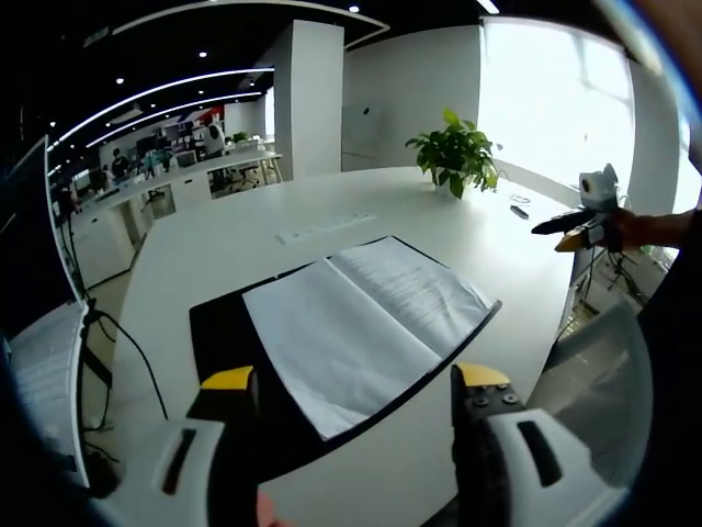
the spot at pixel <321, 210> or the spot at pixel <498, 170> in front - The spot at pixel <321, 210>.
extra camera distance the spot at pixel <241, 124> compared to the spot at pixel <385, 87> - 9.8 ft.
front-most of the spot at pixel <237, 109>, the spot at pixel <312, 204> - The spot at pixel <312, 204>.
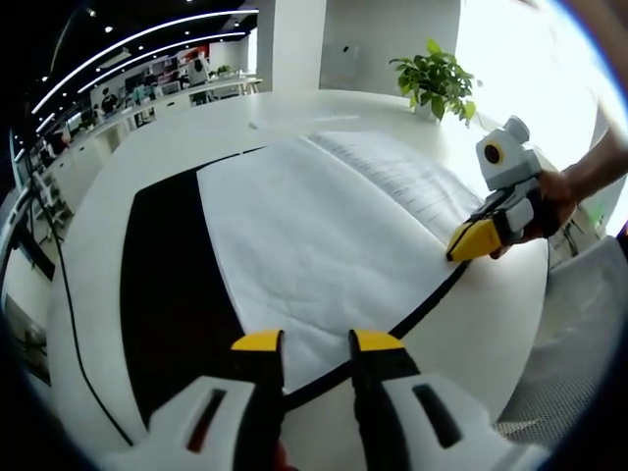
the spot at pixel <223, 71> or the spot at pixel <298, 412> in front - The spot at pixel <298, 412>.
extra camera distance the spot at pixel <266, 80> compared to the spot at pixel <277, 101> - 5.0 ft.
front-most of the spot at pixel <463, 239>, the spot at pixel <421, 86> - The spot at pixel <463, 239>.
